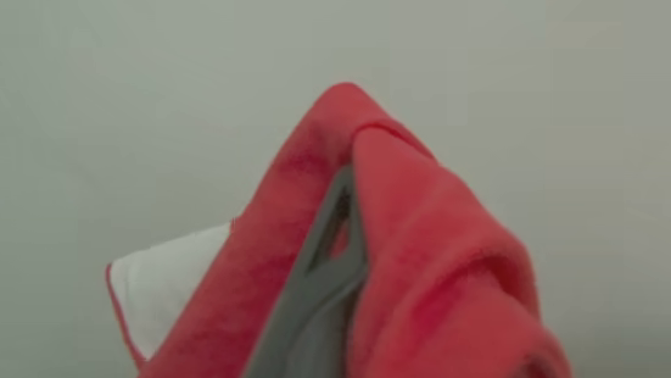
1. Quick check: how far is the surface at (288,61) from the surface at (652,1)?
0.383 metres.
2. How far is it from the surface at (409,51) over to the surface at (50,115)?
0.322 metres.
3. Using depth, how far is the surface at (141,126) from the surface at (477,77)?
0.323 metres.
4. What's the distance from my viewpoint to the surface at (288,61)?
0.537 metres.
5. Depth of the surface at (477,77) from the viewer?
0.578 metres.
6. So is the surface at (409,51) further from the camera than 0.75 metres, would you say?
No.
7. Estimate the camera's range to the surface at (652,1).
0.568 metres.
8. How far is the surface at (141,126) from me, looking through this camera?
0.541 metres.
